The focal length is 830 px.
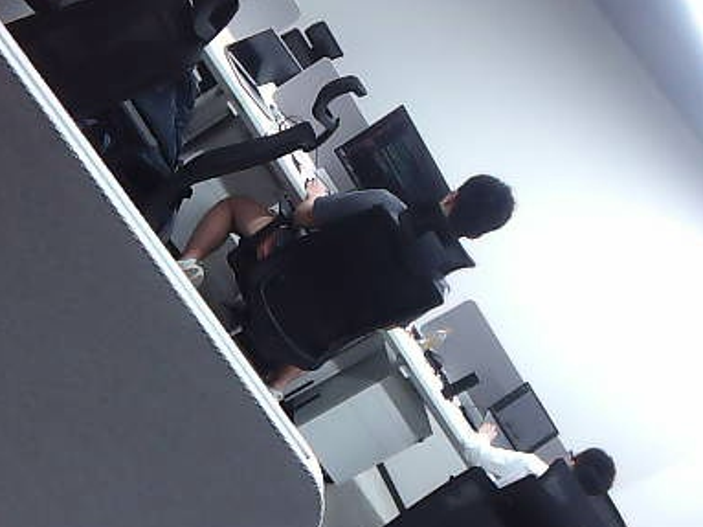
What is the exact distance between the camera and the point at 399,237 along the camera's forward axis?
3013 mm

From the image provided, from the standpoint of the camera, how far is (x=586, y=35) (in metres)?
4.229

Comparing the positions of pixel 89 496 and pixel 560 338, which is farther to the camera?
pixel 560 338

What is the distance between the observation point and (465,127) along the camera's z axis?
13.821ft

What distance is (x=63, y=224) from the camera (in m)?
0.318

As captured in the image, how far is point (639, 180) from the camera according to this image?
4204 millimetres

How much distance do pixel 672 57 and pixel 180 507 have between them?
14.184ft

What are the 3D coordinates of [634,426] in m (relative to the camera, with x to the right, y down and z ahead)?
(1.361, 0.792, 4.116)

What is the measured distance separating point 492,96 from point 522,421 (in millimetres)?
1606

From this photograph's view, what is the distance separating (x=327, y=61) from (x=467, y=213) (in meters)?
1.242

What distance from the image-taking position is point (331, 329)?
123.01 inches

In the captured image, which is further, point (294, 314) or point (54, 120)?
point (294, 314)

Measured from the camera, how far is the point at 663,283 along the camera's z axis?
13.689 ft

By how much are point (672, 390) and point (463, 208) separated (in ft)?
5.846

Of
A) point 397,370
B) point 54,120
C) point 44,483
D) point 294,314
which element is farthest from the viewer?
point 397,370

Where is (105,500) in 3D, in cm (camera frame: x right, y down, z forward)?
(-10.8, 10.4, 35.7)

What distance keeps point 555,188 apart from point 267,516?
4014 mm

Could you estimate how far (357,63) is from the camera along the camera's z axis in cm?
420.2

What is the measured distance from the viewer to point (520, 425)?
162.89 inches

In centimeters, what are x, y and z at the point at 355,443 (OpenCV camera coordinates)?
(1.9, 88.8, 408.9)

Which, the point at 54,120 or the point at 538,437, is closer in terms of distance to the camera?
the point at 54,120

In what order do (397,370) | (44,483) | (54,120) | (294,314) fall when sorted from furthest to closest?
1. (397,370)
2. (294,314)
3. (44,483)
4. (54,120)

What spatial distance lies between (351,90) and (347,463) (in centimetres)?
219.8
